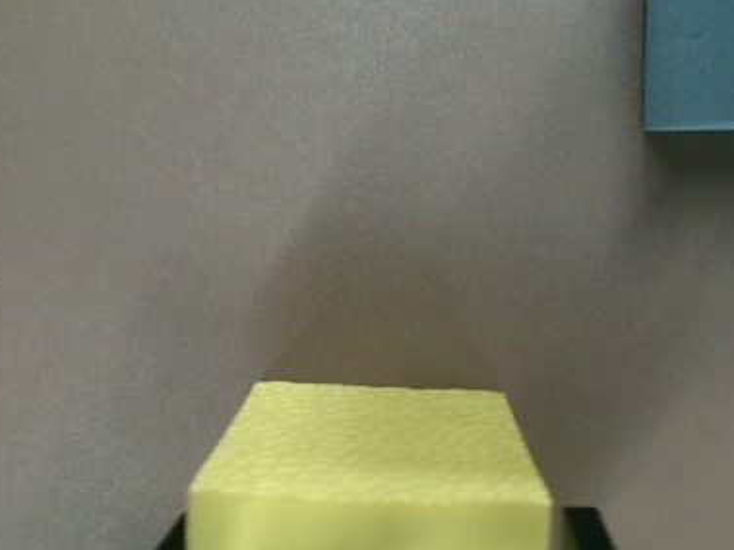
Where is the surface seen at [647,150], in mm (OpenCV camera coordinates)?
(67, -30, 172)

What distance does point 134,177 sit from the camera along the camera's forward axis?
0.179 meters

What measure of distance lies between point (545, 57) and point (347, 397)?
91 millimetres

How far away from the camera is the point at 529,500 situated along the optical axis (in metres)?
0.124

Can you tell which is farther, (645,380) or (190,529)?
(645,380)

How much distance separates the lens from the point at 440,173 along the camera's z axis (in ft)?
0.576

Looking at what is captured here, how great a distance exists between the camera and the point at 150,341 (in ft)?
0.607

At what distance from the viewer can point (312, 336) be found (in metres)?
0.183

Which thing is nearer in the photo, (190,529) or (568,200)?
(190,529)

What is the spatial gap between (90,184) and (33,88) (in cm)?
2.5

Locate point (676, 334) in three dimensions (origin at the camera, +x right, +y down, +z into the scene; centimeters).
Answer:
(7.6, 1.5, 17.8)

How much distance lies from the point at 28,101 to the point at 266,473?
10.5cm

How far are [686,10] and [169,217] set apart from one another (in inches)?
4.84

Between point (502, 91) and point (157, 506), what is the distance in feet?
0.430

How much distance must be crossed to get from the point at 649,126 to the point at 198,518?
0.410 ft

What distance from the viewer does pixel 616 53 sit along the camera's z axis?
169mm

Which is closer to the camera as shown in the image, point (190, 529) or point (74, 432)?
point (190, 529)

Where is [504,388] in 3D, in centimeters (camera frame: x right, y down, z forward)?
(3.4, 2.8, 18.2)

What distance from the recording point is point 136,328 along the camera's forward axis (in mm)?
185

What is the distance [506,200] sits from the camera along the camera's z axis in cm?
17.5

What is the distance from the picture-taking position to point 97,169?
18.0cm
